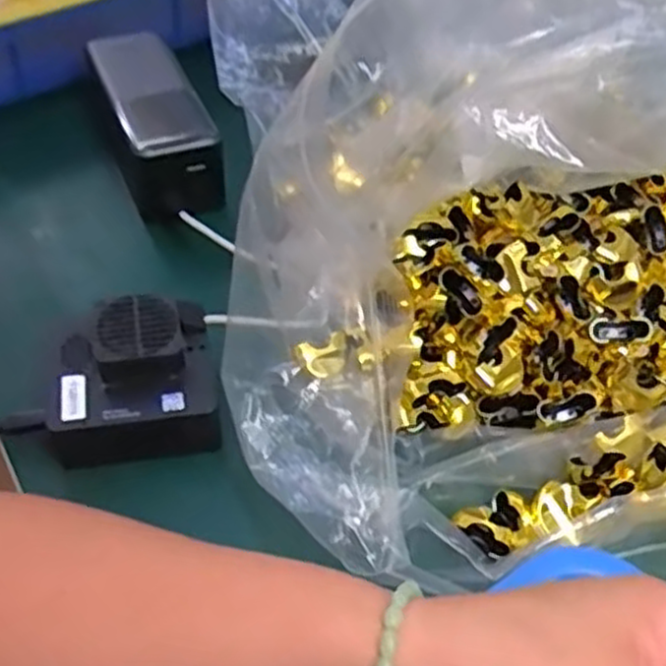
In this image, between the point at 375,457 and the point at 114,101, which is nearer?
the point at 375,457

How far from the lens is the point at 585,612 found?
0.744 ft

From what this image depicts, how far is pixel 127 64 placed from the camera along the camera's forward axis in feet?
1.642

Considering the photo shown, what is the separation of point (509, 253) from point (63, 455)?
0.240 meters

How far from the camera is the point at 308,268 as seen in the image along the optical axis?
1.244 ft

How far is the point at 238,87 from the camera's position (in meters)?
0.509

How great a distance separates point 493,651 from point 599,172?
0.868ft

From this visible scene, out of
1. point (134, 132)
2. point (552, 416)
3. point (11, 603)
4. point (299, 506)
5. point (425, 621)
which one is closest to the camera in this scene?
point (425, 621)

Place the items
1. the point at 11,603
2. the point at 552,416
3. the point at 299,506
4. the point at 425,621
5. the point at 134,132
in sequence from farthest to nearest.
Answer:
the point at 134,132
the point at 552,416
the point at 299,506
the point at 11,603
the point at 425,621

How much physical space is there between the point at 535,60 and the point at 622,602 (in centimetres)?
25.0

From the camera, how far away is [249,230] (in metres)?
0.345

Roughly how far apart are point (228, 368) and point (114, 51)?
266 mm

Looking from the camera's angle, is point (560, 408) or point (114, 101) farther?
point (114, 101)

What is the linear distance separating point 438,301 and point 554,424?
0.082 m

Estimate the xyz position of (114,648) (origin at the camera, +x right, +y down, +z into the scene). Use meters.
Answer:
(-0.071, 0.104, 0.241)

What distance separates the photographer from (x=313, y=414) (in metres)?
0.339

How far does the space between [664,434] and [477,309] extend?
116 millimetres

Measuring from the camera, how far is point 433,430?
36.0cm

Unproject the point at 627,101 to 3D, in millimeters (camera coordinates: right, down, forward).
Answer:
(143, -110, 385)

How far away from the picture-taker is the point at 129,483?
0.381 metres

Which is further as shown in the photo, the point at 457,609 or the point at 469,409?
the point at 469,409

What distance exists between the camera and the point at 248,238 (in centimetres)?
34.8

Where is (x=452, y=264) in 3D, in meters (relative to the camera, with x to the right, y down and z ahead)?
(0.059, -0.032, 0.383)
